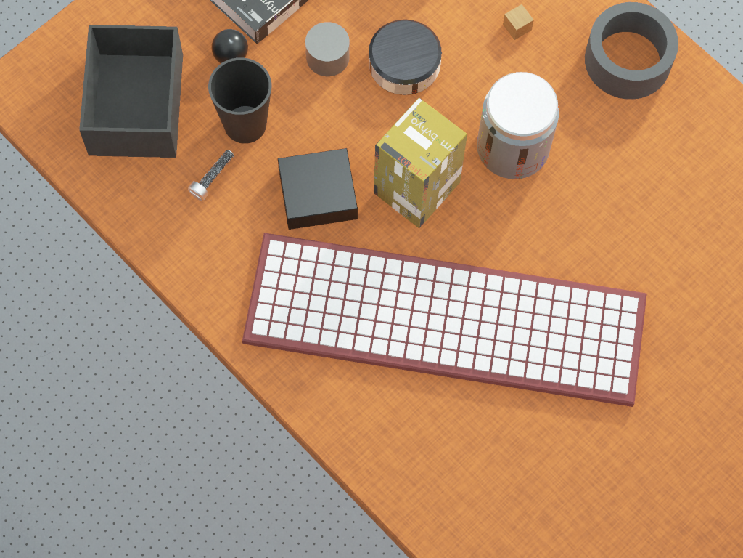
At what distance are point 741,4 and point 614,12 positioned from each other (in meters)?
1.04

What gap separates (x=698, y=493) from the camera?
178.6 centimetres

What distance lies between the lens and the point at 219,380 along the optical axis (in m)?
2.65

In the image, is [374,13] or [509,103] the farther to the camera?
[374,13]

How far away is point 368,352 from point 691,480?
1.228ft

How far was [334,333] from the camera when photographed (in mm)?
1825

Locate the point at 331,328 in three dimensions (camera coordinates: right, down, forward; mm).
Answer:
(-44, 54, 1828)

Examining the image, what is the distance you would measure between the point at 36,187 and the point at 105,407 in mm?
402

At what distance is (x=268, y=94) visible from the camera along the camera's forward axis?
1834mm

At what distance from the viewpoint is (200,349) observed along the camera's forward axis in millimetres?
2670

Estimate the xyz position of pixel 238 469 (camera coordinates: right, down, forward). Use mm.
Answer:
(-209, 298, 2603)

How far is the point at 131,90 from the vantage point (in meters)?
1.94

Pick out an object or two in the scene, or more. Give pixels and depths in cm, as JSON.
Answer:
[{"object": "jar", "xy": [517, 125], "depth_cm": 180.5}, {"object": "keyboard", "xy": [447, 319], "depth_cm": 183.3}]

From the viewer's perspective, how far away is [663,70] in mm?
1907

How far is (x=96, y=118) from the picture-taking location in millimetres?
1927

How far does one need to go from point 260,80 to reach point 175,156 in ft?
0.45
